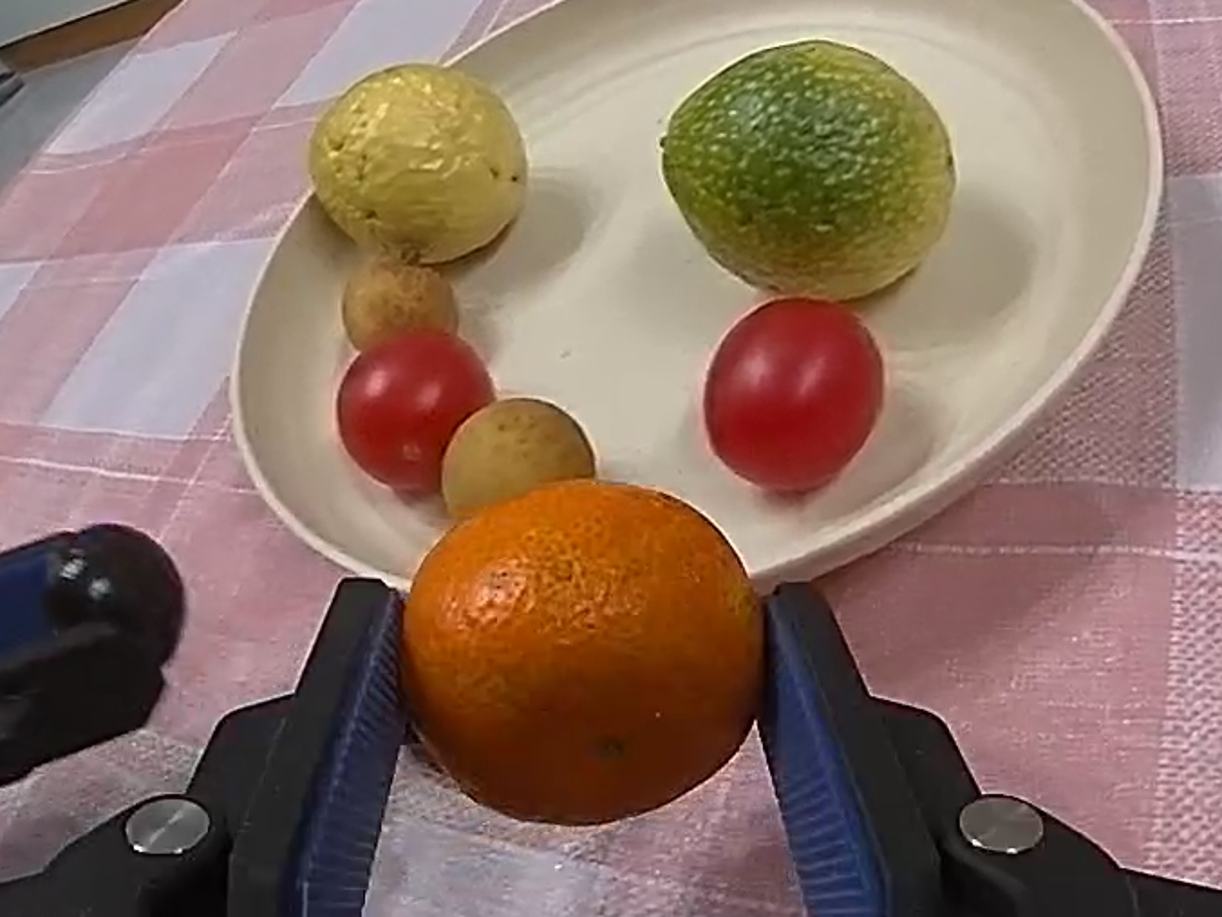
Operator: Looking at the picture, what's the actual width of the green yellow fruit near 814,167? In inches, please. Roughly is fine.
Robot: 2
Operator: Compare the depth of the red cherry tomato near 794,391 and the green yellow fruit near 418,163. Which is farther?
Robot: green yellow fruit
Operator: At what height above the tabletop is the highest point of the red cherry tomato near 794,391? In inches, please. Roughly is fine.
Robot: 1
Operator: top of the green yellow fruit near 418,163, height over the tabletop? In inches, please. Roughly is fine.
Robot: 2
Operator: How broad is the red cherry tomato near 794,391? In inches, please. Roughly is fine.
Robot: 1
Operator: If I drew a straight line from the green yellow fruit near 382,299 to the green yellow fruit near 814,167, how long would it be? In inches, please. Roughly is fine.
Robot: 4
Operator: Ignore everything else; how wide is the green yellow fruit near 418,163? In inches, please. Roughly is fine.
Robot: 2
